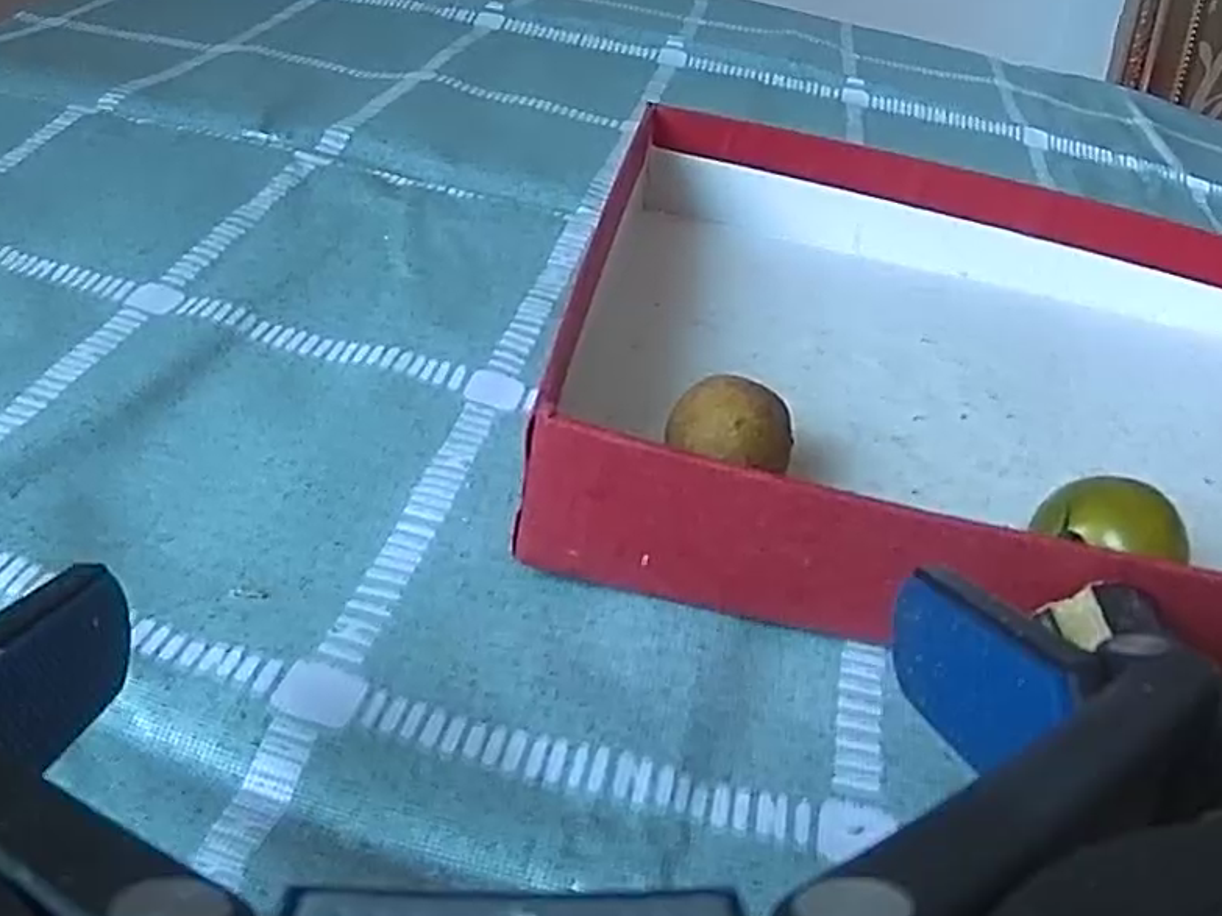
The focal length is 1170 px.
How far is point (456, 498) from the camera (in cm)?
23.7
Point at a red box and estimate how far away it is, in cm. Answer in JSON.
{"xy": [812, 252], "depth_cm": 35.5}
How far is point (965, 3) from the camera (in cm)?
88.4
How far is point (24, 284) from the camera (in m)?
0.286
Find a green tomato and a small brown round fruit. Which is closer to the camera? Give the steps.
Green tomato: at (1107, 512), depth ≈ 20.0 cm
Small brown round fruit: at (734, 420), depth ≈ 22.7 cm
Comparison: 20.0 < 22.7
Closer to the camera: green tomato
